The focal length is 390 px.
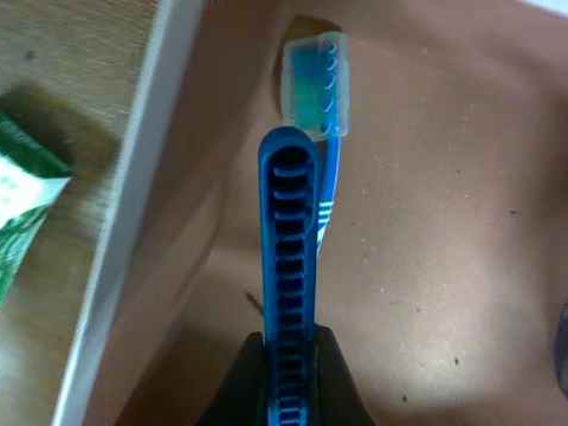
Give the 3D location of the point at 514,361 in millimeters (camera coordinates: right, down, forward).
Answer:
(97, 63, 163)

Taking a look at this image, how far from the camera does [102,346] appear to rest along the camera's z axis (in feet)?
0.306

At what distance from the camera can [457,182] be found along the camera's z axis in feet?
0.494

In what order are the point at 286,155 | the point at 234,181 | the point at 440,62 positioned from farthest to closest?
the point at 234,181 → the point at 440,62 → the point at 286,155

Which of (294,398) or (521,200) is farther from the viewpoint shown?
(521,200)

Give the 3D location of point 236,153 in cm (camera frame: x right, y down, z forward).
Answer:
(-2.0, -2.5, 15.9)

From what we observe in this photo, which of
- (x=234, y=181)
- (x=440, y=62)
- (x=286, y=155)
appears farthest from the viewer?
(x=234, y=181)

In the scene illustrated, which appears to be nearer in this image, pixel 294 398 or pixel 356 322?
pixel 294 398

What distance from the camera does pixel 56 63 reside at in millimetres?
169

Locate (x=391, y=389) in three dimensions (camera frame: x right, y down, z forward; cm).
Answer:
(4.9, 8.1, 17.7)

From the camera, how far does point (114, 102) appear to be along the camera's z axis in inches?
6.63

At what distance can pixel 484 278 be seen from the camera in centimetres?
15.8

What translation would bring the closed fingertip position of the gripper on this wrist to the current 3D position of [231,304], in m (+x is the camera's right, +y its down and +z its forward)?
(-0.022, 0.008, 0.085)

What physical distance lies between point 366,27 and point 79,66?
0.124 meters

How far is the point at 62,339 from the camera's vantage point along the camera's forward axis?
20.4 cm

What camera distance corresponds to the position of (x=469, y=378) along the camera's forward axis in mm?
169

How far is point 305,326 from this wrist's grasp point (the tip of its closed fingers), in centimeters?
1.8

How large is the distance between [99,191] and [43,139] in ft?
0.121

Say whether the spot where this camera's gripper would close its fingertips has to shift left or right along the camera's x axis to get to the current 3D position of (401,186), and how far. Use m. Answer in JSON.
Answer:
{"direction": "right", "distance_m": 0.050}

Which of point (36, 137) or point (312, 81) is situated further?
point (36, 137)

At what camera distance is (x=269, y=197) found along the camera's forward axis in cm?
7.1

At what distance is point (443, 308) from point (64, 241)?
181mm

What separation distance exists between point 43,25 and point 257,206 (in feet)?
0.411

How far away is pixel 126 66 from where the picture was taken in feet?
0.538

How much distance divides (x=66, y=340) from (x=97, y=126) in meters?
0.118

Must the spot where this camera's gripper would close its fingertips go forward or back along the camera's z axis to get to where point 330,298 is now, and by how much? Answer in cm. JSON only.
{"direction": "forward", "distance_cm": 7.6}

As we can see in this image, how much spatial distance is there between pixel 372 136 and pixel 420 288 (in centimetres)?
6.7
